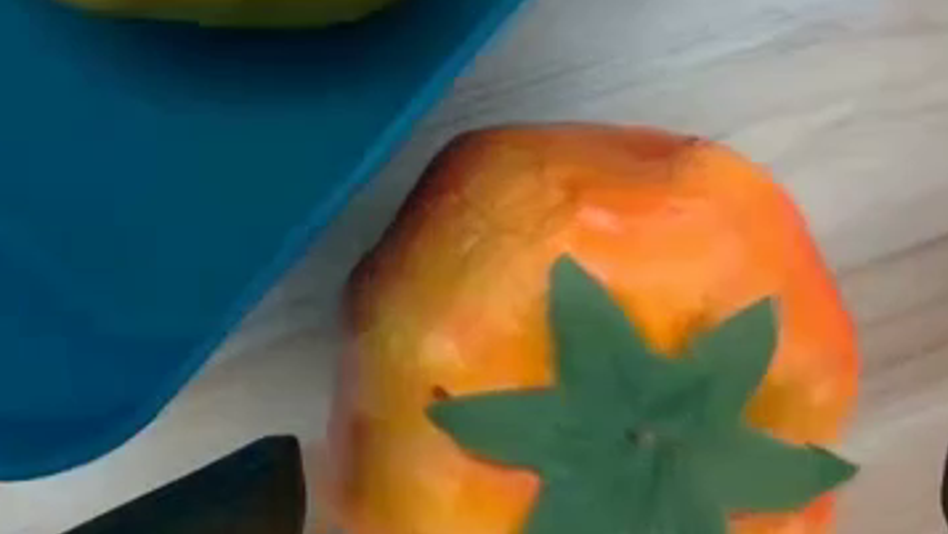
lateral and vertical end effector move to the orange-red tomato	Right 0.0 inches, then up 1.3 inches.
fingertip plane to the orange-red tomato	0.4 inches.
